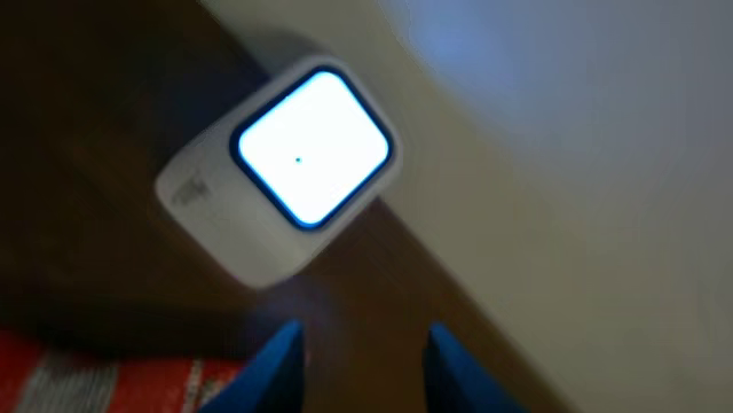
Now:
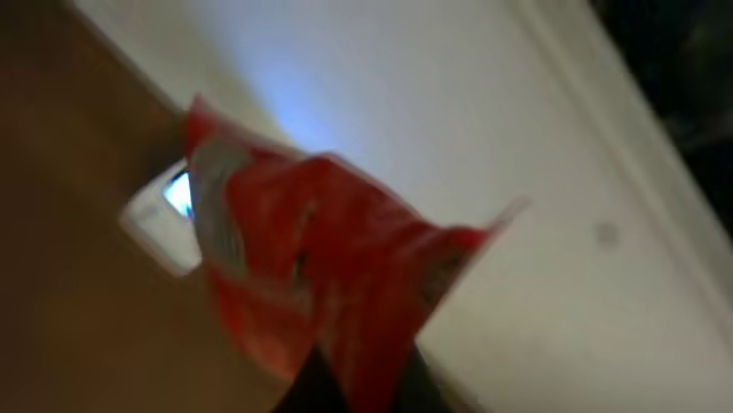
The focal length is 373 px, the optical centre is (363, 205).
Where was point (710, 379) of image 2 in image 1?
out of view
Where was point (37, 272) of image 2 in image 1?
[39, 279]
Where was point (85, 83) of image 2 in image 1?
out of view
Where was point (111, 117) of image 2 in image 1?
[150, 28]
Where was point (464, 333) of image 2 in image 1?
[660, 358]
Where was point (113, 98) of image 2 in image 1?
out of view
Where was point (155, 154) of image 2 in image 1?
[216, 89]
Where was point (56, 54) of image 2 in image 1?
out of view
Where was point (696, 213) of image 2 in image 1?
out of view
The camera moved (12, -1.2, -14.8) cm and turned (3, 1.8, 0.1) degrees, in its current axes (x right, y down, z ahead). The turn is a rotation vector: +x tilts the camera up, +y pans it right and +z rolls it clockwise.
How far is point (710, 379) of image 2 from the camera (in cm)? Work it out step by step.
In image 1: out of view, so can't triangulate
Estimated depth ≈ 34.7 cm
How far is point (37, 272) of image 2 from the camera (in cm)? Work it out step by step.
In image 1: (39, 279)
Lens distortion: small
Without the rotation = (39, 279) rotated by (-3, -1.8, -0.1) degrees = (14, 303)
Disparity in y = 303 - 272 = 31 px
Pixels from centre = 303 - 205 = 98 px
Depth = (focal length × move down - pixels from centre × move ahead) / disparity = (373 × (-1.2) - 98 × (-14.8)) / 31 = (-447.6 - (-1450.4)) / 31 = 1002.8 / 31 = 32.3 cm
